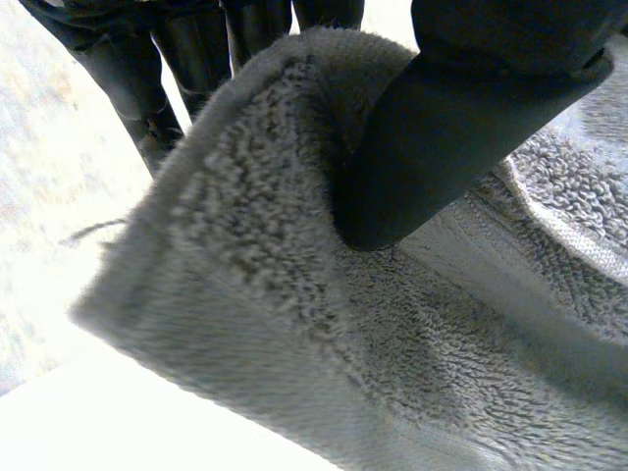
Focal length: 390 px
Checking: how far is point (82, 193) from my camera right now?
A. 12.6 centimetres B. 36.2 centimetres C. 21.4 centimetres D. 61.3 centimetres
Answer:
D. 61.3 centimetres
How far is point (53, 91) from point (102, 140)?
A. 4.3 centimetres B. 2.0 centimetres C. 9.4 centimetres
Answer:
C. 9.4 centimetres
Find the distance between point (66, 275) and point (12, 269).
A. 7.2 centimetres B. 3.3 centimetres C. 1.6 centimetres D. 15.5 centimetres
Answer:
A. 7.2 centimetres
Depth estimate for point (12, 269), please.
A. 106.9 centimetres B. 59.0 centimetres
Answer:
B. 59.0 centimetres
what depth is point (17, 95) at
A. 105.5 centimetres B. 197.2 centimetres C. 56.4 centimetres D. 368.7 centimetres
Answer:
C. 56.4 centimetres
